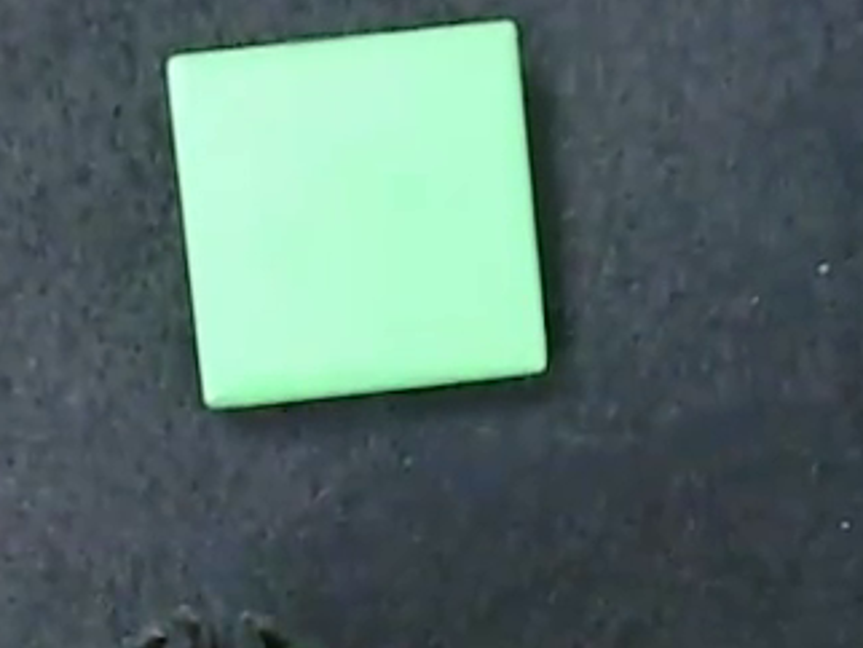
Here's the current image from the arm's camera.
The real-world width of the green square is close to 3.6 cm.
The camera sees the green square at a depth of 12.5 cm.
